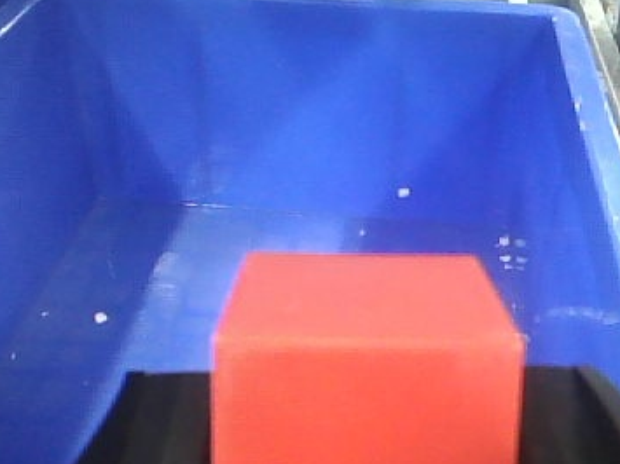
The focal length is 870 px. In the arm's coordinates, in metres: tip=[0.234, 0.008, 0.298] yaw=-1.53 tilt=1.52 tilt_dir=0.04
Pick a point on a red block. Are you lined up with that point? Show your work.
Red block: at (367, 393)
Where the gripper would land if lowered vertically: (359, 409)
Offset right in the image: about 0.000 m
Offset up in the image: about -0.021 m
Image right, in the arm's axes = (cos(yaw), sin(yaw)) = (cos(-1.53), sin(-1.53)) = (0.041, -0.999)
Image up, in the arm's axes = (-sin(yaw), cos(yaw)) = (0.999, 0.041)
Move = offset right * image right + offset up * image up = 0.000 * (0.041, -0.999) + (-0.021) * (0.999, 0.041) = (-0.021, -0.001) m
New position = tip + move = (0.234, 0.008) + (-0.021, -0.001) = (0.213, 0.007) m
Length of the move = sqrt((-0.021)^2 + (-0.001)^2) = 0.021 m
Lined up (within 0.02 m)? 0.021 >= 0.02, so no
